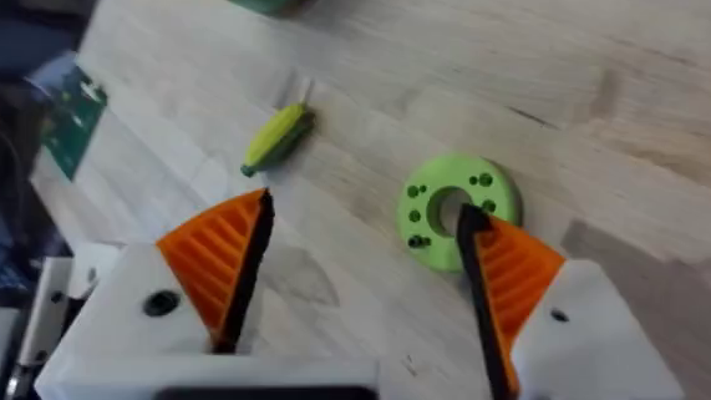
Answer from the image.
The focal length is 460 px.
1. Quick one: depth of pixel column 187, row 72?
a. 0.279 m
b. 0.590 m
b
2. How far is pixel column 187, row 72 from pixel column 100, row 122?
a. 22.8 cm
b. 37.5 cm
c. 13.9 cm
a
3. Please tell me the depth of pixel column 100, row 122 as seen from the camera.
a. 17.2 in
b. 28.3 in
b
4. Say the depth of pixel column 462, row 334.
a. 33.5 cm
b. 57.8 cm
a
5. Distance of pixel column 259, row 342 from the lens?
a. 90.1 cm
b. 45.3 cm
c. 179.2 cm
b
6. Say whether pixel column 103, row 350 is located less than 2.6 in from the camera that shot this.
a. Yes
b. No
b
